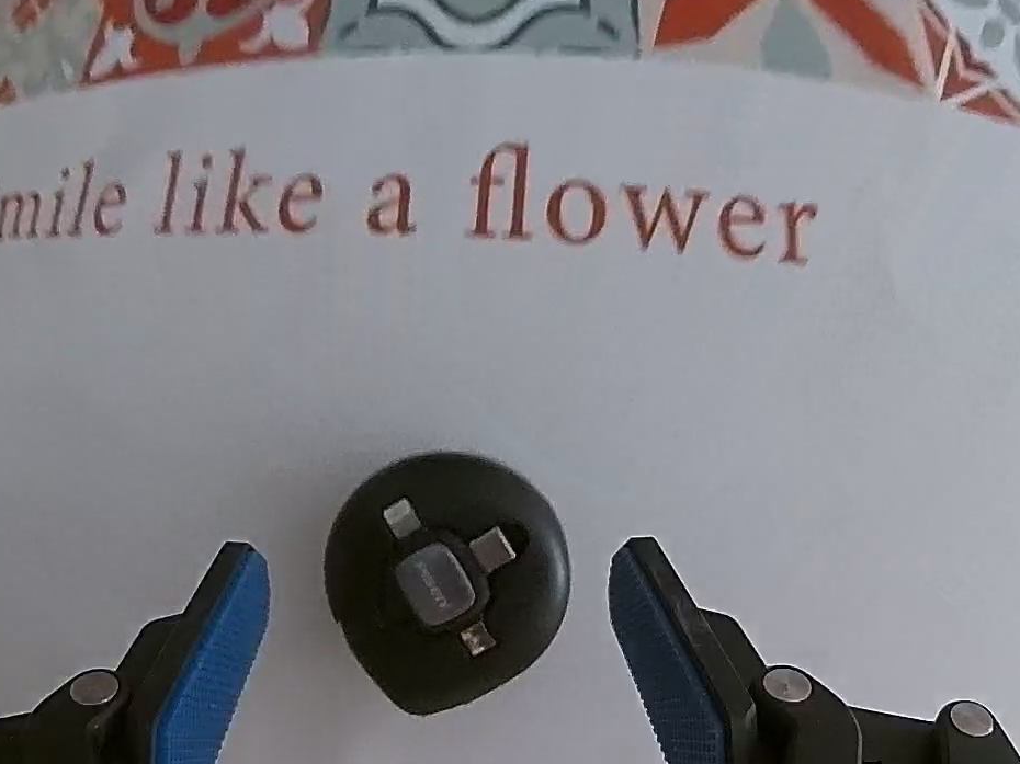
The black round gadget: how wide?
Around 5 cm across.
